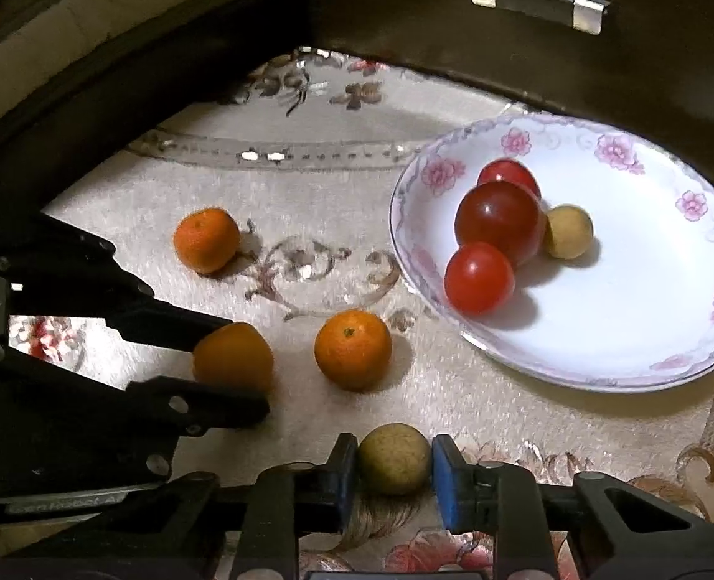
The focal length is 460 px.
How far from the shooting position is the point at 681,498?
132mm

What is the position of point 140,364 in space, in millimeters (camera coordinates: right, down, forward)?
(-108, 34, 209)

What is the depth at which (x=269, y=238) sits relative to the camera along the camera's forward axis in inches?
9.92

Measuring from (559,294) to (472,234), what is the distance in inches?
2.03

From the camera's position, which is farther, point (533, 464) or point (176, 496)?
point (533, 464)

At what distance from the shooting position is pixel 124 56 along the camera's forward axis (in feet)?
1.054

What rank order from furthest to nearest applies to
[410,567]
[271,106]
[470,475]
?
[271,106] → [410,567] → [470,475]

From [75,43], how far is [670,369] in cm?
43.9

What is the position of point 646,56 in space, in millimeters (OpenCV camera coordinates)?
(171, -150, 216)

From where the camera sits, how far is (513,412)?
171 mm

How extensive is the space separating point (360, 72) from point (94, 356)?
0.297 meters

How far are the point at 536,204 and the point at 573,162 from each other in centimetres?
8.7

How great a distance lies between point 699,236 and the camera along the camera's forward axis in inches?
7.62

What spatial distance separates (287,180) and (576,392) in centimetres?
20.7

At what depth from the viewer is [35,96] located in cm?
27.7

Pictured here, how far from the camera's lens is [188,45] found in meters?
0.361

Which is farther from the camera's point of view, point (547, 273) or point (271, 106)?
point (271, 106)

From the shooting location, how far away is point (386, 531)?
14.8 centimetres

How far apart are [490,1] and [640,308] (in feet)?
0.699

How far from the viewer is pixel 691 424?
0.496 feet

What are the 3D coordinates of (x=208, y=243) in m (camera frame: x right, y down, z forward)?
(-0.075, -0.024, 0.224)

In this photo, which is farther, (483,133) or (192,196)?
(192,196)

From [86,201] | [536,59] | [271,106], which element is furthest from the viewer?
[271,106]
